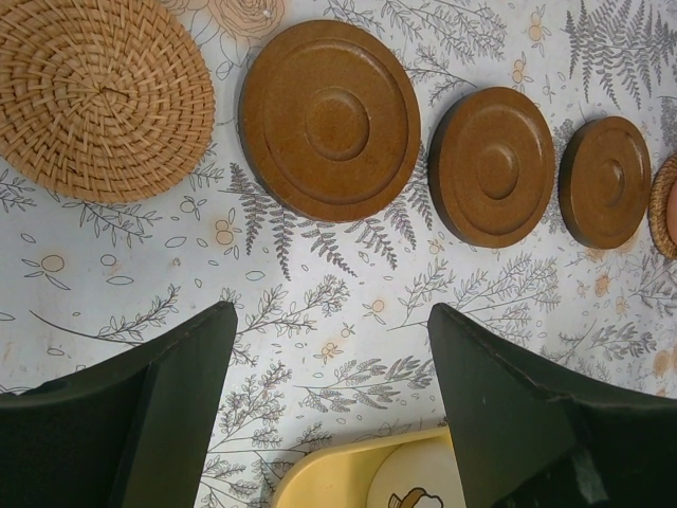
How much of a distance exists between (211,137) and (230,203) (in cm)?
3.5

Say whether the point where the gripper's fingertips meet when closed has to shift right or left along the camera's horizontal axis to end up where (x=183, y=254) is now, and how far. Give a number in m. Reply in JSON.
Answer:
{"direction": "left", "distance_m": 0.077}

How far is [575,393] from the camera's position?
70mm

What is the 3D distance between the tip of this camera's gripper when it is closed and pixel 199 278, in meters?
0.10

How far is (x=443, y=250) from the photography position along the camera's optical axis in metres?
0.28

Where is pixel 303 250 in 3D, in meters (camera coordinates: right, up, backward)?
(-0.022, 0.006, -0.238)

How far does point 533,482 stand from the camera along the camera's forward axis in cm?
7.2

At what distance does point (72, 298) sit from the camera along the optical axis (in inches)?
7.50

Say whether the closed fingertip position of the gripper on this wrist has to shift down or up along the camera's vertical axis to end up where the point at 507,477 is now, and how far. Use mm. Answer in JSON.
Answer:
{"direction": "down", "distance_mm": 26}

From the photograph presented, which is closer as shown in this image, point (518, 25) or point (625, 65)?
point (518, 25)

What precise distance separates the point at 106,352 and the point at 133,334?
0.01 meters

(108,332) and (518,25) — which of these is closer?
(108,332)

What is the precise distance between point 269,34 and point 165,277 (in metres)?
0.14

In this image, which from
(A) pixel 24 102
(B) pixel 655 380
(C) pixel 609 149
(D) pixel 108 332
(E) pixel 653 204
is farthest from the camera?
(B) pixel 655 380

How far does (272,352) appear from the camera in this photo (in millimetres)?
237

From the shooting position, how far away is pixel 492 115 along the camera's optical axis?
0.901ft

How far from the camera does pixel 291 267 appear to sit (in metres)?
0.24

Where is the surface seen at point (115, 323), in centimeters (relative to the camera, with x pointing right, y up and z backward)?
(-11.0, -3.1, -20.0)

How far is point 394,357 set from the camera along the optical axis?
0.899ft

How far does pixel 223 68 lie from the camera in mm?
209

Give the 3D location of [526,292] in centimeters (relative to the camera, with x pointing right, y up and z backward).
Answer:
(14.6, -2.6, -32.3)

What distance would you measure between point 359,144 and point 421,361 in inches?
5.97

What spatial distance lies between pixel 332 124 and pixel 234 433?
0.18m

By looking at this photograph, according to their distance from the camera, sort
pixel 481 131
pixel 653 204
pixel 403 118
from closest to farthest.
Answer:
1. pixel 403 118
2. pixel 481 131
3. pixel 653 204

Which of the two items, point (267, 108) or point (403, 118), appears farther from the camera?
point (403, 118)

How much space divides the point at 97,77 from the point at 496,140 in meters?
0.24

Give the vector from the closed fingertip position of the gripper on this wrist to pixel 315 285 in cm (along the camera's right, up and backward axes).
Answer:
(-1.1, 0.4, -9.5)
